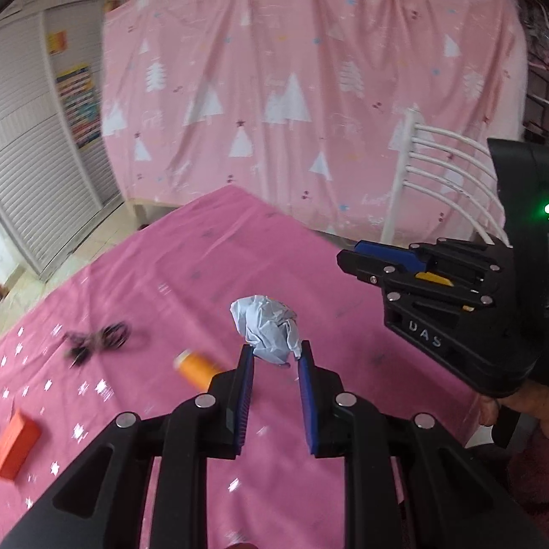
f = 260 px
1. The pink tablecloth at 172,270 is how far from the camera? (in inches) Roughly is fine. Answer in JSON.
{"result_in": 10}
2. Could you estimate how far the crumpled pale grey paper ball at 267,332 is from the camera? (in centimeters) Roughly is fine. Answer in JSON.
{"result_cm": 11}
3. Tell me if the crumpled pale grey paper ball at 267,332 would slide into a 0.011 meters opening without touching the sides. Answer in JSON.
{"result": false}
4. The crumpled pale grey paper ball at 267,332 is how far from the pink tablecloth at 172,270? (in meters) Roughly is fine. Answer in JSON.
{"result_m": 0.18}
